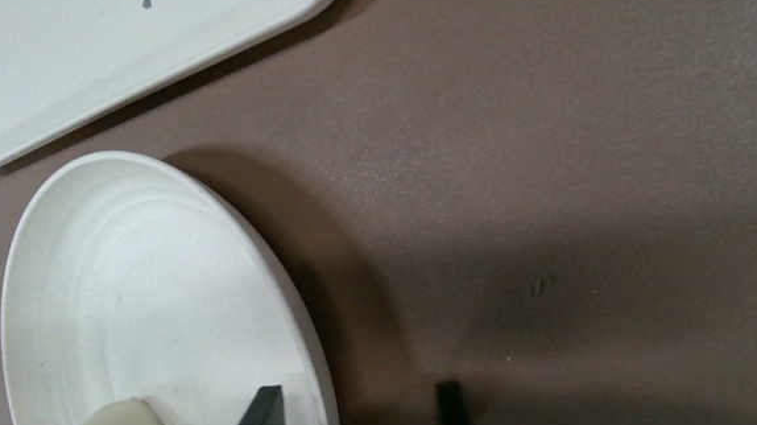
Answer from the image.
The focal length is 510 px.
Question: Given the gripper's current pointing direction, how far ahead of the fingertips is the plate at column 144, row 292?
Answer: Estimated 2.2 inches.

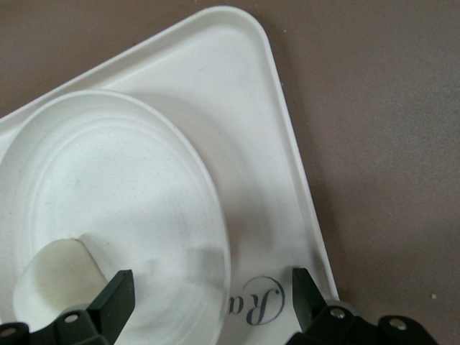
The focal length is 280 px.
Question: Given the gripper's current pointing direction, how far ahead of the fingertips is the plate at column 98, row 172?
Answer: Estimated 1.8 inches.

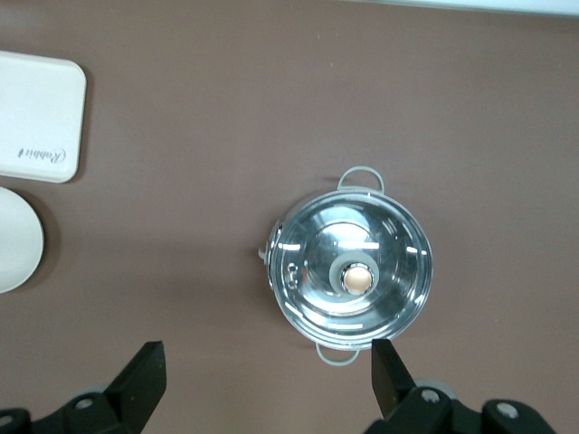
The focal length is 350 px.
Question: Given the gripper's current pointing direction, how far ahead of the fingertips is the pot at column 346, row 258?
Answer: Estimated 12.9 inches.

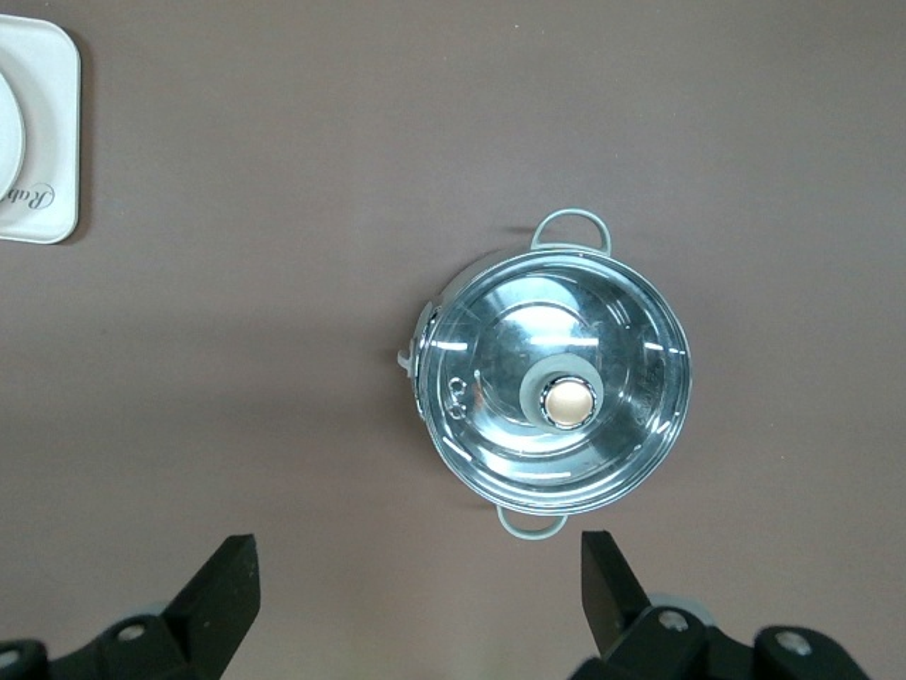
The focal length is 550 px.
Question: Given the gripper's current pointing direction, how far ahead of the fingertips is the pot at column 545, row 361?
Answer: Estimated 11.8 inches.

